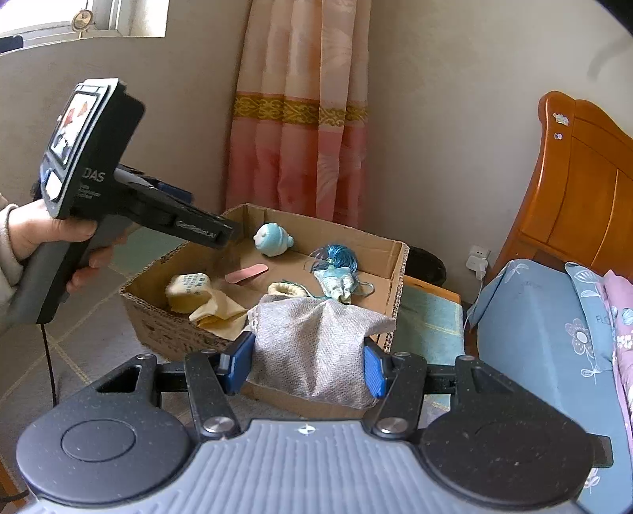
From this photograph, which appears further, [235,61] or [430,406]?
[235,61]

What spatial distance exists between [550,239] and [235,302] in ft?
3.280

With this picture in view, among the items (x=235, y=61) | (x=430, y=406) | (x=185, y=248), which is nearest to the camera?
(x=430, y=406)

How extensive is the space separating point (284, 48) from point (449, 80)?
1.939ft

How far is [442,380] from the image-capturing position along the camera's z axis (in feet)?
0.272

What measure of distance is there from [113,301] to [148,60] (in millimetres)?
421

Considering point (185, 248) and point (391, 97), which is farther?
point (391, 97)

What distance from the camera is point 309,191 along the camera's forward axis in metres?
0.756

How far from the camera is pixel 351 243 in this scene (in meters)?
0.418

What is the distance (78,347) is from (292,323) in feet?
1.032

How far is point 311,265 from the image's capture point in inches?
16.95

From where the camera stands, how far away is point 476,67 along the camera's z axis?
2.293 ft

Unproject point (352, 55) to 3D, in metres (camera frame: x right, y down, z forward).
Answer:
(0.113, -0.558, 0.604)

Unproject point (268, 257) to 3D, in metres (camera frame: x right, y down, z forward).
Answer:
(-0.059, -0.020, 0.434)

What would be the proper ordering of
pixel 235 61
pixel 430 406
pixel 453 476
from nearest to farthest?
pixel 453 476, pixel 430 406, pixel 235 61

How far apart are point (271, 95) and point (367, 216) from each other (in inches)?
25.47

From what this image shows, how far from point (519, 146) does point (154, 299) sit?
3.772 ft

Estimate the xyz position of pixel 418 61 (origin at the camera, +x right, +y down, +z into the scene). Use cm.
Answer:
(37.6, -72.0, 76.7)

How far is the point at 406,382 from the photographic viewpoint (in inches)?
2.95

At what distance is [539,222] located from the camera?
735mm

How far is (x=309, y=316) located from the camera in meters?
0.134

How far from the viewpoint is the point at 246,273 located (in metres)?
0.392

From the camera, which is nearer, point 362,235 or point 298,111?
point 362,235
